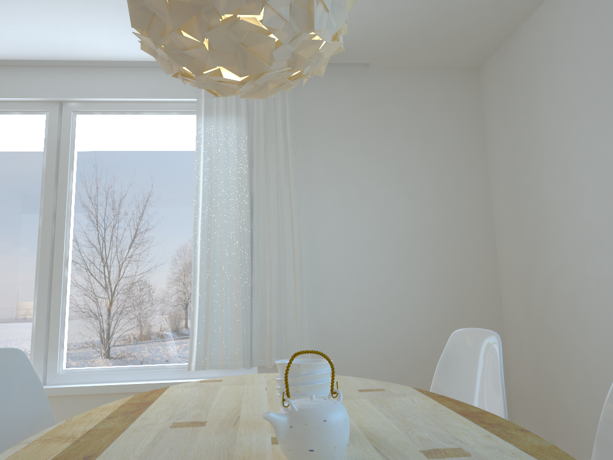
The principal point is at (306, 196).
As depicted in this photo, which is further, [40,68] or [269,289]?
[40,68]

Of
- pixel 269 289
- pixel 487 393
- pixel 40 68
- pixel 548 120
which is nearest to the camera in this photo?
pixel 487 393

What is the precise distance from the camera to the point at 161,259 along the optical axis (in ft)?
11.9

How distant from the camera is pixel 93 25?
3.21 m

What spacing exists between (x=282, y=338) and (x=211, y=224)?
877 mm

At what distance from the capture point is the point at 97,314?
3535 mm

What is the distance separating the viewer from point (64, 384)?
11.2ft

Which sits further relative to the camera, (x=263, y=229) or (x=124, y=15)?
(x=263, y=229)

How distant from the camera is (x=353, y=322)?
3.58 m

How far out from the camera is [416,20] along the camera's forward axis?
10.7 feet

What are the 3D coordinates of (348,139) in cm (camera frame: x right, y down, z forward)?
(30, -41, 383)

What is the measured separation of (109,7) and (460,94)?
97.8 inches

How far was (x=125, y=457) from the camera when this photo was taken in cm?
111

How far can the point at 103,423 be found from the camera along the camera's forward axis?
4.72ft

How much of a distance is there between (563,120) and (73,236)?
3164 millimetres

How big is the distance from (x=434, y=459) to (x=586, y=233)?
2.11 m

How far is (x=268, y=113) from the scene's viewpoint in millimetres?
3748

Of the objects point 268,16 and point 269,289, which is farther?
point 269,289

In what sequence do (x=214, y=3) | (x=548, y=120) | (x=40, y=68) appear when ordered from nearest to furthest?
(x=214, y=3), (x=548, y=120), (x=40, y=68)

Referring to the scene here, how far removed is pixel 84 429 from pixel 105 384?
2168 millimetres

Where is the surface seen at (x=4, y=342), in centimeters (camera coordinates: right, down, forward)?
(-197, 95, 345)

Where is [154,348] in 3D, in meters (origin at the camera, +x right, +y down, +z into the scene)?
(-1.01, 1.01, 3.53)

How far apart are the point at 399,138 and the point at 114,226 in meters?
2.11
